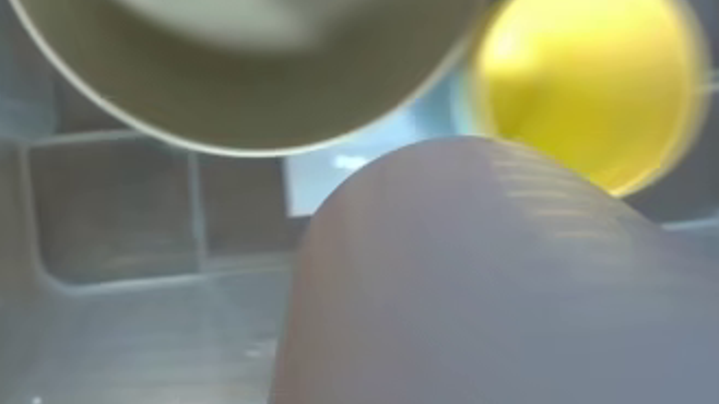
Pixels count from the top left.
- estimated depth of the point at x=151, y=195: 31 cm
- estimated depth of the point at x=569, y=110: 28 cm
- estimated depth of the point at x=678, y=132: 26 cm
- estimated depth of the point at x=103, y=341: 31 cm
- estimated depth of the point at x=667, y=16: 25 cm
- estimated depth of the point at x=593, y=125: 28 cm
